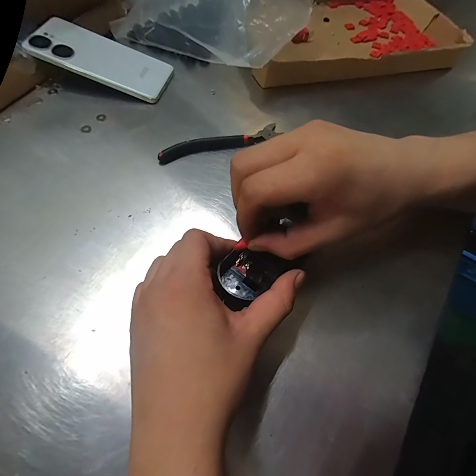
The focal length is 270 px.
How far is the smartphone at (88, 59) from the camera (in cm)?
33.9
